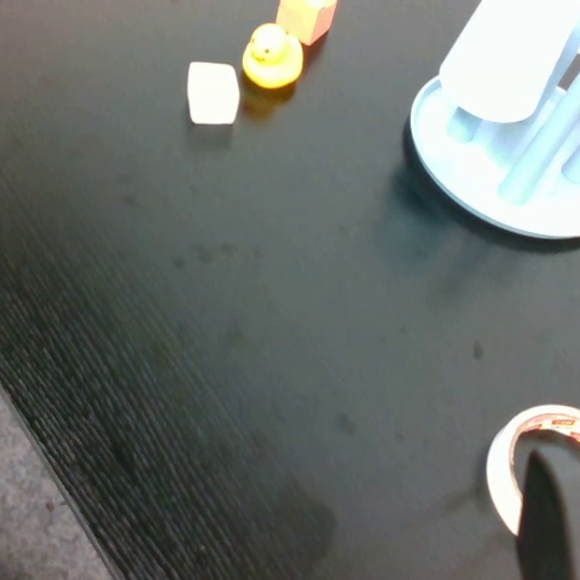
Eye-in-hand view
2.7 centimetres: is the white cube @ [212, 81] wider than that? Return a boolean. True
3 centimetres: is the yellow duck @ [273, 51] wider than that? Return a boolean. True
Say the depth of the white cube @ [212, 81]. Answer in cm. Approximately 57.1 centimetres.
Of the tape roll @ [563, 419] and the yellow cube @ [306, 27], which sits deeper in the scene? The yellow cube.
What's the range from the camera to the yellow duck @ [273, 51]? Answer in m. Approximately 0.595 metres.
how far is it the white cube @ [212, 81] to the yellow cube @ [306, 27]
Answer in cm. Approximately 12.5 centimetres.
